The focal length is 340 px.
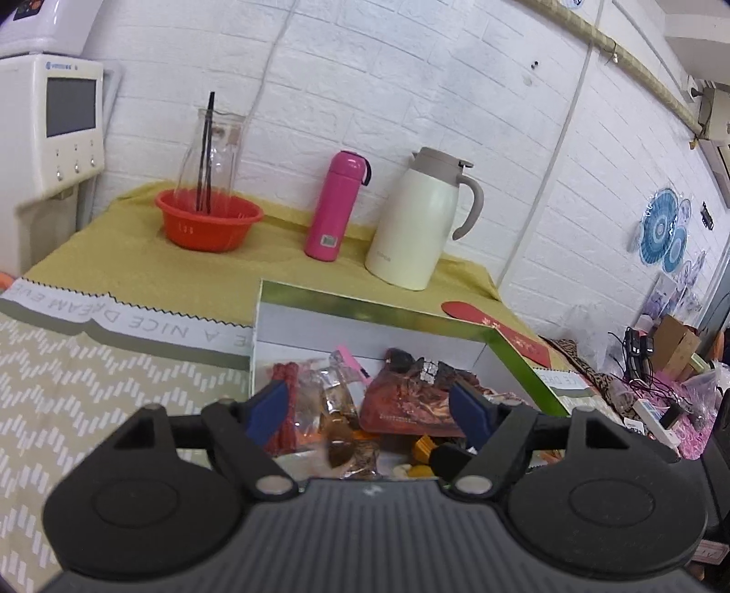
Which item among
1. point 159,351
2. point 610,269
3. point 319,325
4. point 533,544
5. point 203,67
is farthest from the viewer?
point 610,269

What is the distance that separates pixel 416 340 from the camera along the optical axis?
37.6 cm

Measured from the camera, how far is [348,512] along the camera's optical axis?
0.052 m

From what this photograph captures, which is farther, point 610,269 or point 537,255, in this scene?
point 610,269

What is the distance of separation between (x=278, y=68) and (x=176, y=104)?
200 mm

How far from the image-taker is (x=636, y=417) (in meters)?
0.681

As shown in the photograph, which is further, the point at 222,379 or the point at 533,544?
the point at 222,379

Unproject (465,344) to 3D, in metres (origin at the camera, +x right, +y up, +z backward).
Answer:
(0.108, -0.050, -0.400)

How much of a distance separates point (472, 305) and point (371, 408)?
49.1cm

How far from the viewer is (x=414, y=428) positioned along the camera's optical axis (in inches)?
9.16

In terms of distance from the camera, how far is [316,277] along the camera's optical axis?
1.769ft

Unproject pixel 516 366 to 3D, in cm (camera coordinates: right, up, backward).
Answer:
(15.8, -7.2, -35.8)

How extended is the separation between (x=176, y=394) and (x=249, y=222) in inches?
12.30

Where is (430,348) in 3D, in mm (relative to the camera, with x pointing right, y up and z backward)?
(63, -52, -387)

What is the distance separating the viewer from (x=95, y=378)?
7.76 inches

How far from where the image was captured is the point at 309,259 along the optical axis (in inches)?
23.59

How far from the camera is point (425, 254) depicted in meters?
0.618

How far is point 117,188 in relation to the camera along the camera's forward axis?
19.66 inches

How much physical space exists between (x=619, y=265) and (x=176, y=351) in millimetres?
1258

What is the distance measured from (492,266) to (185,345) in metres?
0.731

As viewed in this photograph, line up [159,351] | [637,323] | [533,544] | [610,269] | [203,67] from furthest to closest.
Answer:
[637,323], [610,269], [203,67], [159,351], [533,544]

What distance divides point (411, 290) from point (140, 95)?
65.9 cm
